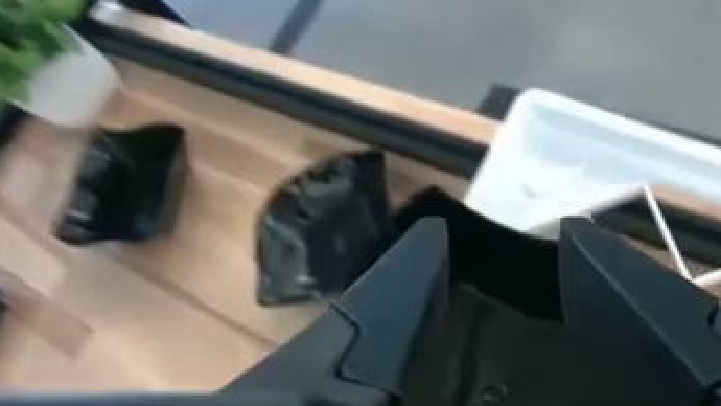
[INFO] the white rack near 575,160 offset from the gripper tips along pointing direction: 11.9 centimeters
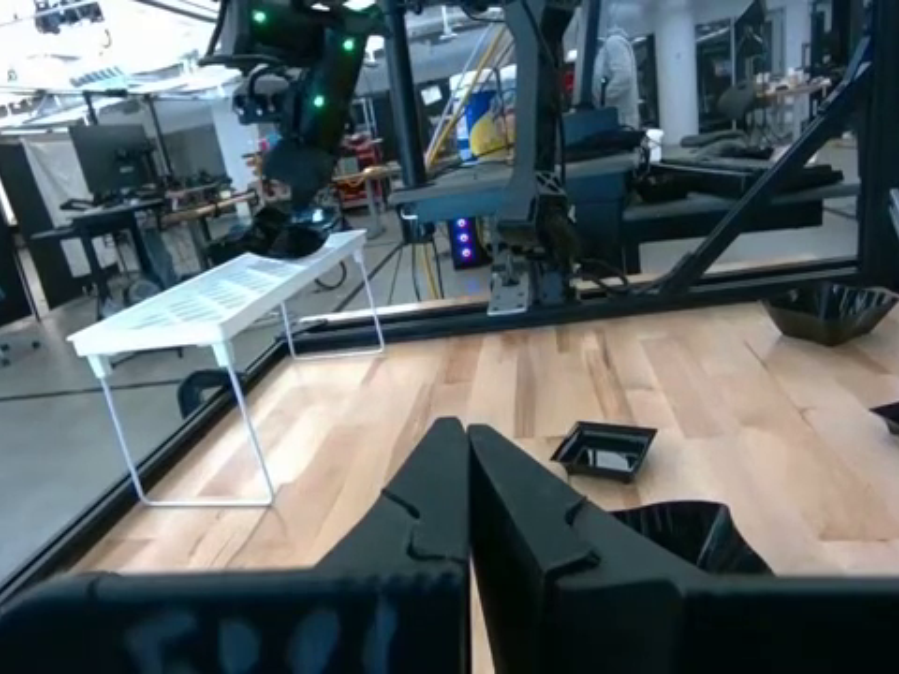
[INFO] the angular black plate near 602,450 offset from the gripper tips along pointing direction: 27.9 centimeters
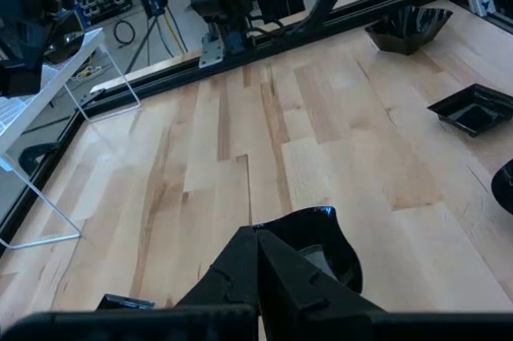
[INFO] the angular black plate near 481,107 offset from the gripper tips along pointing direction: 26.2 centimeters
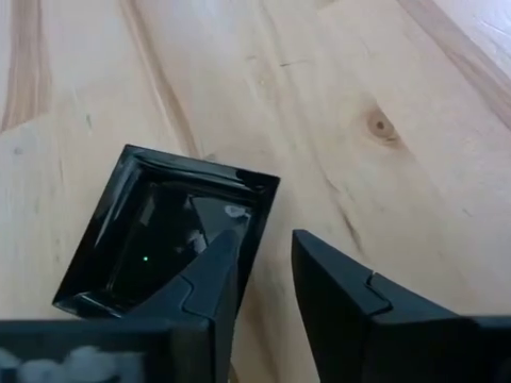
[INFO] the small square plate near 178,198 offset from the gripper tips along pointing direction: 2.6 centimeters
